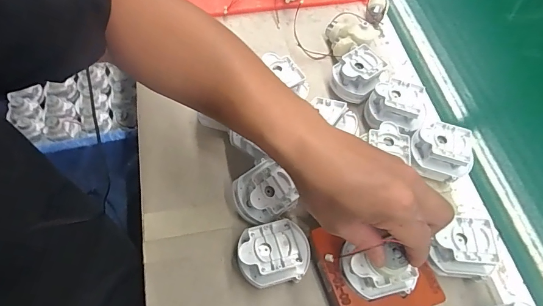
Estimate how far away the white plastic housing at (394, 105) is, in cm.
43.2
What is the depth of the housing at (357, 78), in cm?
45.7
